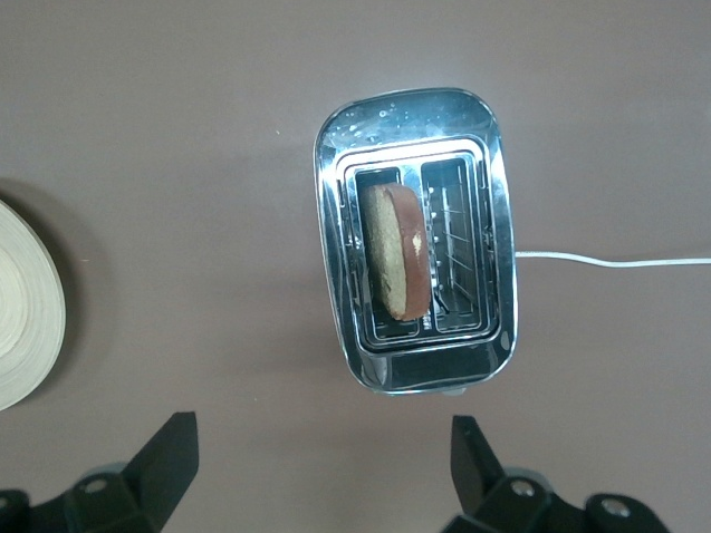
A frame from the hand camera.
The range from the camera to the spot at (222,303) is 0.55 meters.
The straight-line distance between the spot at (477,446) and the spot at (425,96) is 0.28 meters.
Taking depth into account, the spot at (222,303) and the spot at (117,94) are 0.28 meters apart.
